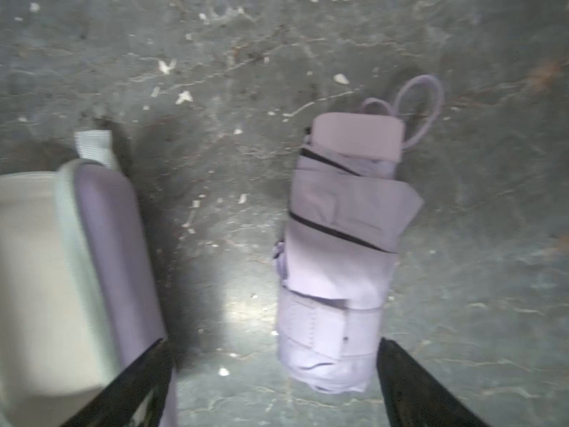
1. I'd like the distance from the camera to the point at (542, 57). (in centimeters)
It's roughly 15.0 centimeters from the lens.
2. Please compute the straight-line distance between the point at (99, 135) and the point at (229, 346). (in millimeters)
That's roughly 189 millimeters.
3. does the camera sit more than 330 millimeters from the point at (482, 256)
No
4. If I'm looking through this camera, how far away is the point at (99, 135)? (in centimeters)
About 18.5 centimeters from the camera.
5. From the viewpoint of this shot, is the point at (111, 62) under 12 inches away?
Yes
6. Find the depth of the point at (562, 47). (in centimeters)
Looks like 14.9 centimeters.
